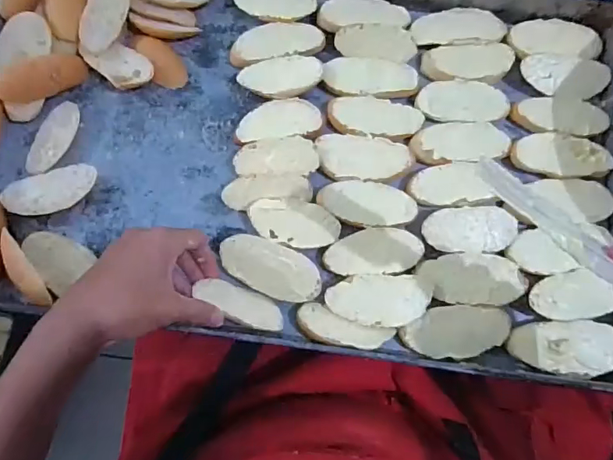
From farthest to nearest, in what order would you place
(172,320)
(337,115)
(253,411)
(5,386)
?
(337,115) > (253,411) > (172,320) > (5,386)

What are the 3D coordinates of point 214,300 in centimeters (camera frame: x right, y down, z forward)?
(-7.8, 5.9, 40.0)

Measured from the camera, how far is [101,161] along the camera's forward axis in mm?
444

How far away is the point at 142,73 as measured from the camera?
0.441 metres

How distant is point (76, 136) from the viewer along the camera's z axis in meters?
0.445

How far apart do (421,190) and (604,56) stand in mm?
247

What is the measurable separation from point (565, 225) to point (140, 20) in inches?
16.58

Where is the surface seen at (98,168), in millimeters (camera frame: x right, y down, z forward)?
(-198, -59, 441)

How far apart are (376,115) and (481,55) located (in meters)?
0.125

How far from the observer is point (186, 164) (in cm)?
45.0

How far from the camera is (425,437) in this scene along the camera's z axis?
0.396 m

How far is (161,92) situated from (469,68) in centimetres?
30.8

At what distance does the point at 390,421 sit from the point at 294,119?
0.278 m

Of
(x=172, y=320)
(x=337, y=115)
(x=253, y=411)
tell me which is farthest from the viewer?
(x=337, y=115)

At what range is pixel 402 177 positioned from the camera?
445mm

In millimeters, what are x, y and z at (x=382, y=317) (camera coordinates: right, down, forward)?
(65, 74, 410)

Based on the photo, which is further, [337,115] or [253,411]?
[337,115]

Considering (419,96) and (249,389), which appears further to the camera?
(419,96)

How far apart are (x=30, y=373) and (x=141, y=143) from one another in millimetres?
241

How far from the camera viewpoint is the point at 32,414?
29.1 cm

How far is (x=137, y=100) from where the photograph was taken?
1.504 feet

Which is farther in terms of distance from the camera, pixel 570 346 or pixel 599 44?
pixel 599 44

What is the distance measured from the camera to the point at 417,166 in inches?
17.60
